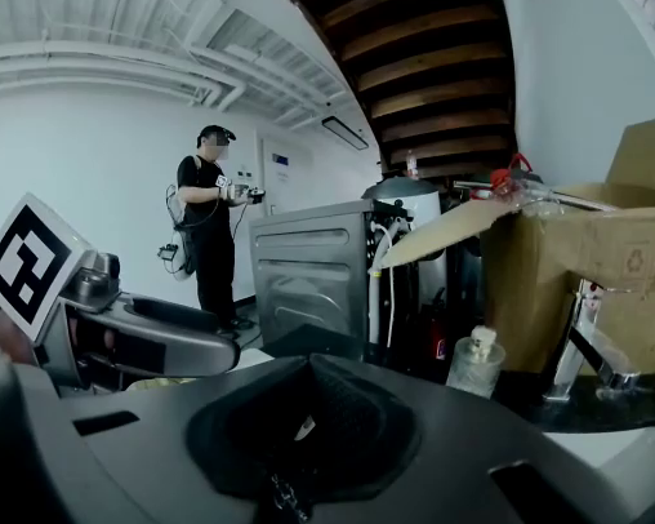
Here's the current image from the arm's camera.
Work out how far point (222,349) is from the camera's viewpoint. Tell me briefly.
0.11 metres.
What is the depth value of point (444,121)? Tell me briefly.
Around 1.33 metres.
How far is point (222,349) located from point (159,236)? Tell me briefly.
Around 1.87 metres.
